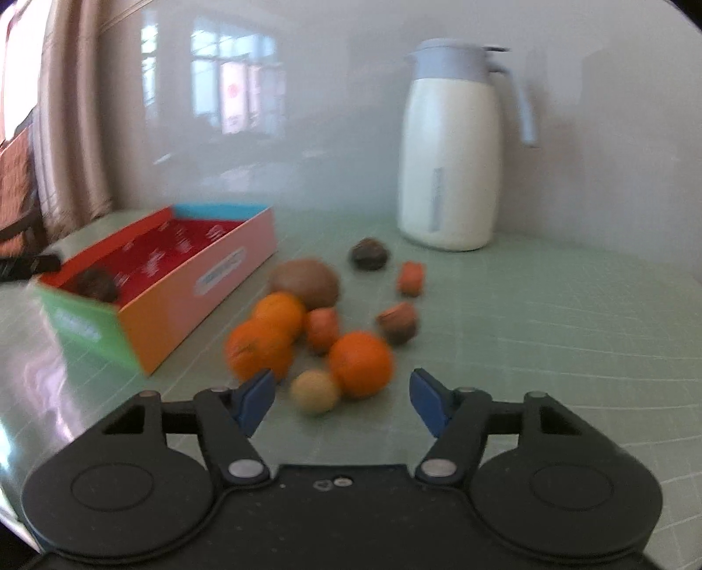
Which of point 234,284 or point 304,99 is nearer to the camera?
point 234,284

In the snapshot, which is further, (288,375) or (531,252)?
(531,252)

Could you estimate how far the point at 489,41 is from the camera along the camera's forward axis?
335 mm

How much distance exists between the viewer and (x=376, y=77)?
0.418 metres

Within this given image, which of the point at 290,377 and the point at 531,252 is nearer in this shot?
the point at 290,377

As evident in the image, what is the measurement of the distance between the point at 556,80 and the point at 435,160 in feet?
0.885

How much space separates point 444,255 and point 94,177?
0.818 m

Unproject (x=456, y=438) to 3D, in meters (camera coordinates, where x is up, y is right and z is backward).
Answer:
(-0.032, 0.026, -0.067)

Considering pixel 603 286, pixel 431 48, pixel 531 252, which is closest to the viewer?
pixel 431 48

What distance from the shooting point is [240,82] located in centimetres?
47.4

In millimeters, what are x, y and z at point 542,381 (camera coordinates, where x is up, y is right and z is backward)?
(-59, 141, -198)

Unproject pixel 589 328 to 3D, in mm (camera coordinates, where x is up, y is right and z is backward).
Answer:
(-28, 231, -246)

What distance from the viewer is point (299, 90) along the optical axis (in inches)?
18.09

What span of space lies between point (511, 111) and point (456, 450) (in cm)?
49.5

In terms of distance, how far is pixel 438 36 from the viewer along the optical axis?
0.355 m

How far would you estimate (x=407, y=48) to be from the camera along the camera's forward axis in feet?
1.244

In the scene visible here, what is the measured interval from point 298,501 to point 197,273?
0.235m

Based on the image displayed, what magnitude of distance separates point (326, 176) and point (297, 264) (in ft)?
1.029

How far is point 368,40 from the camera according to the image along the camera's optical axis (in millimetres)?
388

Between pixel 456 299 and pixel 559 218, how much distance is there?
11.87 inches

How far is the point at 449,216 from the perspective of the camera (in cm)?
36.4

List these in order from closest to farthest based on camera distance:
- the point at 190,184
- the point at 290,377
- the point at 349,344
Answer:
1. the point at 349,344
2. the point at 290,377
3. the point at 190,184

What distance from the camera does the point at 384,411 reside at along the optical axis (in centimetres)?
18.7
